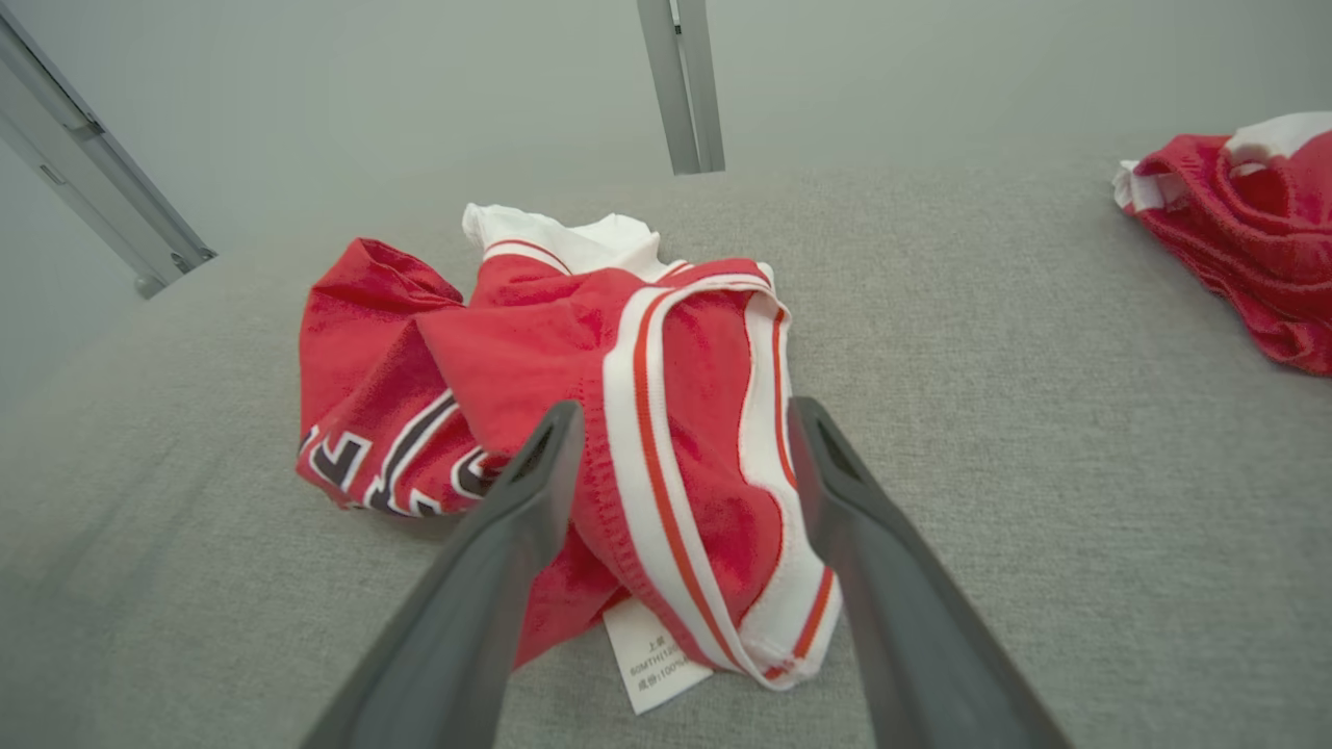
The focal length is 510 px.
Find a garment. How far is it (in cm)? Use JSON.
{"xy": [598, 326], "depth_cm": 16.5}
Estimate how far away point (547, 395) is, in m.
0.137
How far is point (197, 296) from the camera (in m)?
0.450
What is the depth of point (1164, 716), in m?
0.123
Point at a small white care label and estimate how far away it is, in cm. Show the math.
Pixel: (659, 672)
Edge pixels: (624, 602), (675, 695)
Size in pixels = sqrt((675 - 624)**2 + (695 - 602)**2) = 106 px
Actual size ~ 3.2 cm
Distance = focal length * actual size / size in pixels = 510 * 3.2 / 106 = 15.4 cm
